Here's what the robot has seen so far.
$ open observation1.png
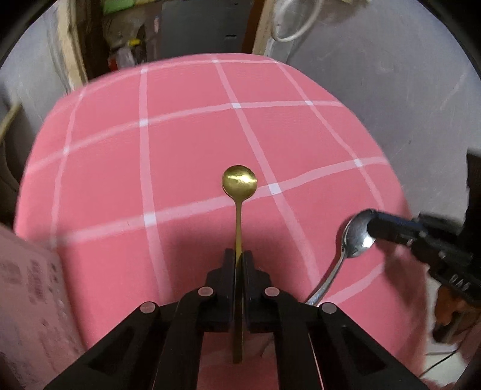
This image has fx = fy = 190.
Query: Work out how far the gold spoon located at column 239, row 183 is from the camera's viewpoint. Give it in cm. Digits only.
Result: 14.4
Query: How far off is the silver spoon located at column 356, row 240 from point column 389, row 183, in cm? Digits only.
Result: 11.8
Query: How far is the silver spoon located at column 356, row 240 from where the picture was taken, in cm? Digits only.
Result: 12.6
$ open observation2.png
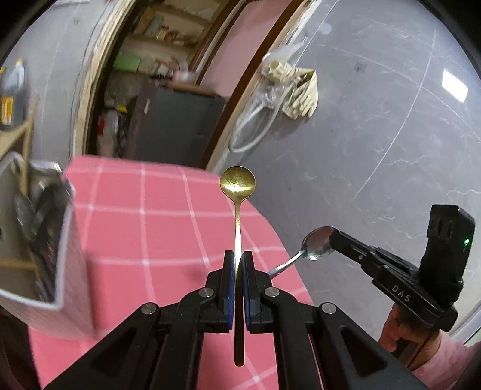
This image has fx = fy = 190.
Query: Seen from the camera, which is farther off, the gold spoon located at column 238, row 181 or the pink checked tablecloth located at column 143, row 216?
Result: pink checked tablecloth
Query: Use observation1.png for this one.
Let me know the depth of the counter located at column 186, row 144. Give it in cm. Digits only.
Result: 15.8
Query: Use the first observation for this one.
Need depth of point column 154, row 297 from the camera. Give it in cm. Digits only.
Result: 10.6
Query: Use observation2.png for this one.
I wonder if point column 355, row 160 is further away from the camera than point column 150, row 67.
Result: no
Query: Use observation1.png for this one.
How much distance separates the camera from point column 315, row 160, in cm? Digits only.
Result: 16.7
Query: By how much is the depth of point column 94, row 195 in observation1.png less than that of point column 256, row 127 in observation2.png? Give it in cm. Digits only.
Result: 74.2
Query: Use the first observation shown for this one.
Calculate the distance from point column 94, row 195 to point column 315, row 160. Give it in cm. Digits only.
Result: 20.9
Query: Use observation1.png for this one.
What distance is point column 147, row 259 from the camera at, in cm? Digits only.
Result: 11.6
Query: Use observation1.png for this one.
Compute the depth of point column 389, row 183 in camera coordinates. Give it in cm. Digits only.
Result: 17.2
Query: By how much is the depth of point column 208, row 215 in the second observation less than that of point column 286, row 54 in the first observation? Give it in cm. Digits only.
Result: 18.2
